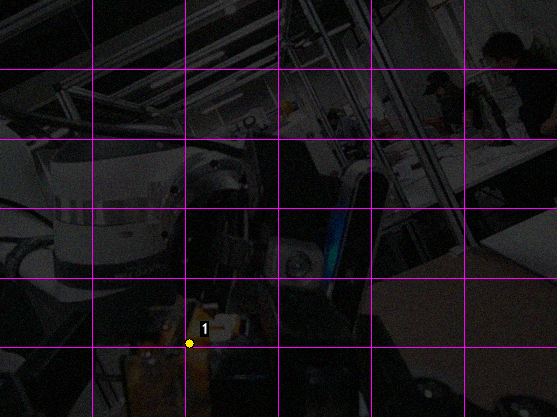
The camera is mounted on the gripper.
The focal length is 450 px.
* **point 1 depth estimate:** 5.4 inches
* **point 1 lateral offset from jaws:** 0.4 inches to the left
